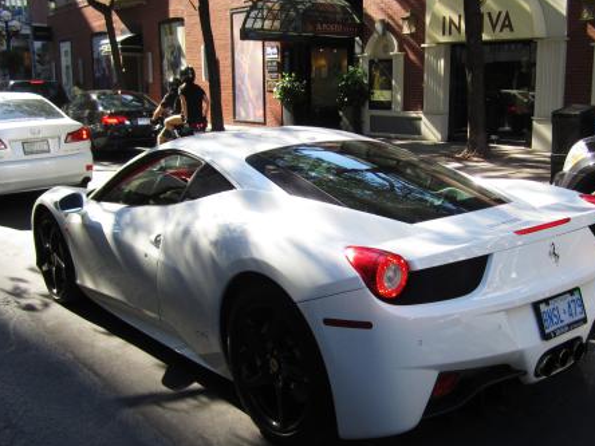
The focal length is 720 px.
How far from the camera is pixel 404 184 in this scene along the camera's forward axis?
3915 mm

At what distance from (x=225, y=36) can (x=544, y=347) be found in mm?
22766

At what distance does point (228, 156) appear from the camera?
4.06 meters

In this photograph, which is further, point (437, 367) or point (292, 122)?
point (292, 122)

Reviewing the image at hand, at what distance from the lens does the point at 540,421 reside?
3.56 metres

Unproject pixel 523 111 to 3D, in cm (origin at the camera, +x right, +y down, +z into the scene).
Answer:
(507, -250, 1586)

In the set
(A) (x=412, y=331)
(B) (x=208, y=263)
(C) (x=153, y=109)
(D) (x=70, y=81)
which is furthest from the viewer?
(D) (x=70, y=81)

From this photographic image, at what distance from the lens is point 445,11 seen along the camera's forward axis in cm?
1670

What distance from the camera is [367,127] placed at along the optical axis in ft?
64.2

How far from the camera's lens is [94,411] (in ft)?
12.9

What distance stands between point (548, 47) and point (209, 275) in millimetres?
13100

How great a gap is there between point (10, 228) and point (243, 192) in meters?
6.11

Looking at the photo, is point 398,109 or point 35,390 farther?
point 398,109

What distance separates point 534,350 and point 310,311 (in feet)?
3.20

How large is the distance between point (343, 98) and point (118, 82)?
8.54 meters

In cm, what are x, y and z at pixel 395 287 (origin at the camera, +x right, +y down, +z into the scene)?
(40, 26, 287)

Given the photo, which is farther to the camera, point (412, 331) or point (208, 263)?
point (208, 263)

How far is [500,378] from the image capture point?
9.96 ft

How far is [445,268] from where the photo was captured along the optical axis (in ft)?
9.73

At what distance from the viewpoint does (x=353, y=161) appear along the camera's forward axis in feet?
13.4

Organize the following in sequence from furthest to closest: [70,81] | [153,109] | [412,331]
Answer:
[70,81] > [153,109] > [412,331]

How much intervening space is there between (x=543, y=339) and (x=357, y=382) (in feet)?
2.80

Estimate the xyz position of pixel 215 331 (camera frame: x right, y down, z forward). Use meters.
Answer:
(-0.42, 0.55, 3.67)
